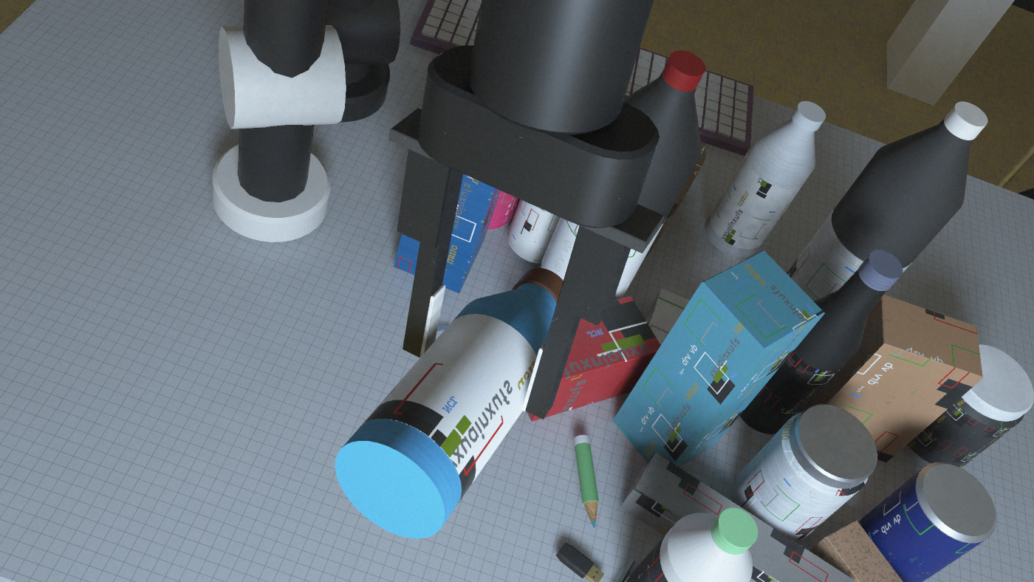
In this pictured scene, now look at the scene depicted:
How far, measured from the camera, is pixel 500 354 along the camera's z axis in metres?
0.466

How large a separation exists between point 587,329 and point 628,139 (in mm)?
531

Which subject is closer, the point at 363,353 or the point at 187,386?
the point at 187,386

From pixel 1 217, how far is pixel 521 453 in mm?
518

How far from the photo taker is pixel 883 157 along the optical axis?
874 mm

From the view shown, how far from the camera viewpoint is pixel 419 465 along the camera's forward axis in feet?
1.341

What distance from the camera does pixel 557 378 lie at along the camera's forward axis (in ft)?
1.509

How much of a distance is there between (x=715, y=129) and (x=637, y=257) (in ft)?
1.236

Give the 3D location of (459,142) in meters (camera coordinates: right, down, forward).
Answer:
(-0.023, -0.058, 0.387)

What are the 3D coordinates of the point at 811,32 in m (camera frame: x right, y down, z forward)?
(0.890, -0.781, 2.969)

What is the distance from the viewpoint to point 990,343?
112.0 cm

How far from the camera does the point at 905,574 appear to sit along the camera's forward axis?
0.867 meters

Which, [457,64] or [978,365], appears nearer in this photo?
[457,64]

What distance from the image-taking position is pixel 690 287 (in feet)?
3.461

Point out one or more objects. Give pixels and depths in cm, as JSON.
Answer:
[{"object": "jar", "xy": [807, 470], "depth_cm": 80.4}]

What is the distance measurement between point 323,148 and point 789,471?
0.574 meters

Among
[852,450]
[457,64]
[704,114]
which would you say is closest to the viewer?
[457,64]

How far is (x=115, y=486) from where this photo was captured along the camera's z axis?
2.524 ft
